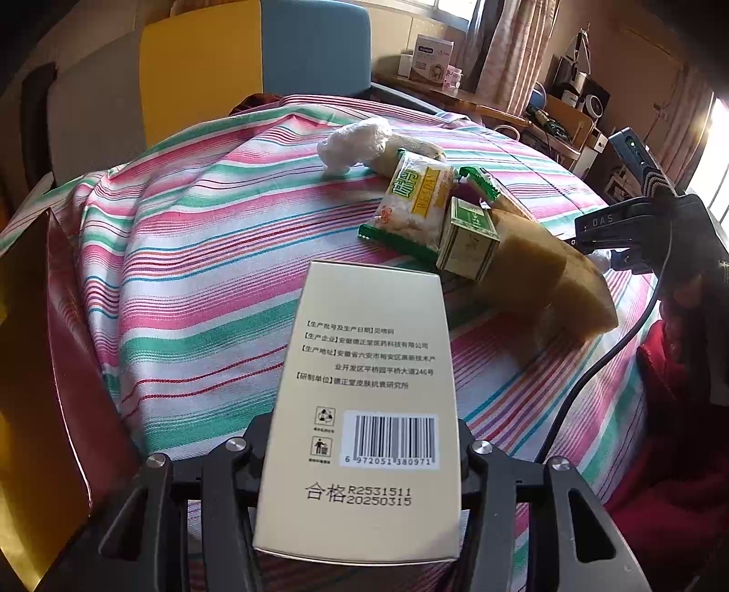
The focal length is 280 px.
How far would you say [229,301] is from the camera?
14.3 centimetres

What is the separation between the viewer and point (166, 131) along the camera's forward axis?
53.2 centimetres

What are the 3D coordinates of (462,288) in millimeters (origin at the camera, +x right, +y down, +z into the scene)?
(69, -19, 175)

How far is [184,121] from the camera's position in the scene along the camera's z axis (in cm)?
54.2

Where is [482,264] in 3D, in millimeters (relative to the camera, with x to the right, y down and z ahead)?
(73, -31, 151)

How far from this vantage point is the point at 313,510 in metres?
0.058

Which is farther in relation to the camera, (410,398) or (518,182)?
(518,182)

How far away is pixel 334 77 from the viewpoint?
64.4cm

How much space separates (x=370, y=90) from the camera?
72.6 centimetres

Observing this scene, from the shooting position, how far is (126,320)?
0.360 ft

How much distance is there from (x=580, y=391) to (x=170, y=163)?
44.5 cm

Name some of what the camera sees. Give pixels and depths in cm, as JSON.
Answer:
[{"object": "small green box", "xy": [469, 246], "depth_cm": 14.7}, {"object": "striped cloth", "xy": [192, 273], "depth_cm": 15.0}, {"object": "green-edged snack pouch", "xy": [410, 205], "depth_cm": 18.2}, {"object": "tall cream carton", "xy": [365, 401], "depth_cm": 8.0}]

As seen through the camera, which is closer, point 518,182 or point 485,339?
point 485,339

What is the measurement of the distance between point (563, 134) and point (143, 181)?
205.2 centimetres

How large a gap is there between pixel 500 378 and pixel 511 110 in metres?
1.661

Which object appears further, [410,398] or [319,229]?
[319,229]

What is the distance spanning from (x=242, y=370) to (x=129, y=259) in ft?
0.377

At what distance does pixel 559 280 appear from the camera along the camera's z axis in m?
0.140
